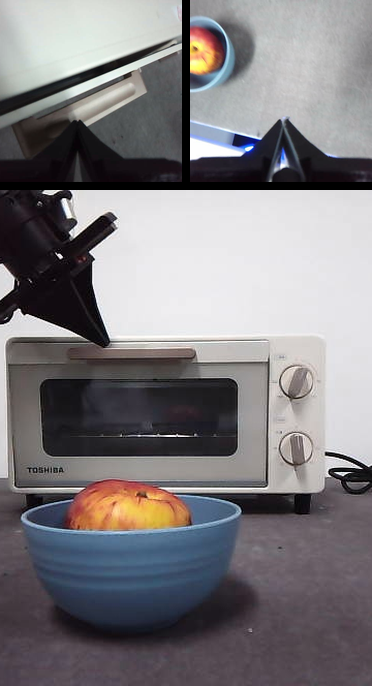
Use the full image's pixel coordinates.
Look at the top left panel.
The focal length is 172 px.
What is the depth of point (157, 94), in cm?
44.5
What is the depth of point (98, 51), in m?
0.116
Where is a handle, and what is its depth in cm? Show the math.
Pixel: (104, 102)
Endpoints: (19, 142), (142, 80)
Apparent span = sqrt((142 - 19)**2 + (142 - 80)**2) = 138 px
Physical span ~ 10.9 cm
Distance = focal length * physical span / apparent span = 172 * 10.9 / 138 = 13.6 cm
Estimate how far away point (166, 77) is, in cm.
47.4
